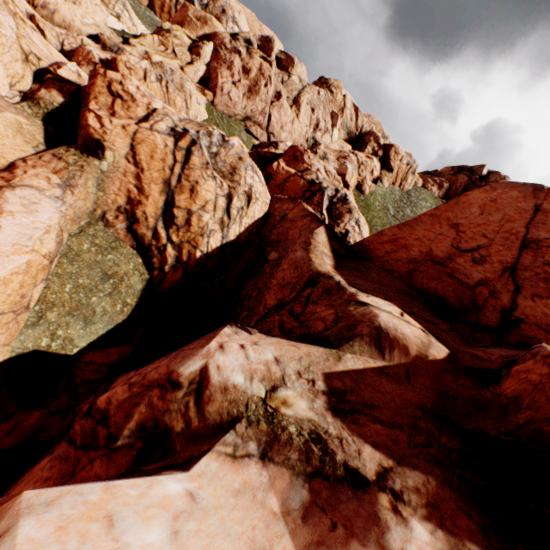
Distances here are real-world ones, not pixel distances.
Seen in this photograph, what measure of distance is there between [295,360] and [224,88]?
2634 cm

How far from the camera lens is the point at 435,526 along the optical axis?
5.23m

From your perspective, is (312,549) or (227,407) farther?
(227,407)

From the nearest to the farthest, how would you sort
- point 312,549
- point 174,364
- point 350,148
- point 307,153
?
point 312,549
point 174,364
point 307,153
point 350,148

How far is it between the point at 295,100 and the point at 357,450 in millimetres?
34870

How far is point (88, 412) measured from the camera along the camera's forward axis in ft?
22.7

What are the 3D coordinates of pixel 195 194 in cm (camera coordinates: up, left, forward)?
(446, 441, 1527)

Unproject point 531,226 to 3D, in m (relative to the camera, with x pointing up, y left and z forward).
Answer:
(2.92, -15.44, 16.55)

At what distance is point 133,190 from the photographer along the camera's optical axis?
14.3 meters

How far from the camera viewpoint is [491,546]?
506 centimetres

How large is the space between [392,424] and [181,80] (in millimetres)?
25268

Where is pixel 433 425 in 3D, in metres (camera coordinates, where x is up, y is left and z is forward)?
(-4.22, -4.44, 7.70)

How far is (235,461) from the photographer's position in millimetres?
5758

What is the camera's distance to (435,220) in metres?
19.8

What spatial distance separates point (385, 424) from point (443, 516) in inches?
84.2

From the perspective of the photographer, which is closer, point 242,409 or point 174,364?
point 242,409

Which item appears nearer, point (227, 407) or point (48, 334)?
point (227, 407)

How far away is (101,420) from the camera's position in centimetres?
671

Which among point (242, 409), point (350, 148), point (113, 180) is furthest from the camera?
point (350, 148)

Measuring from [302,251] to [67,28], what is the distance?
22.9 metres

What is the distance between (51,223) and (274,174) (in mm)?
16947

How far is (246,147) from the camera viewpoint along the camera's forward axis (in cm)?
2642

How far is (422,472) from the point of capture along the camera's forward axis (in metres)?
6.18
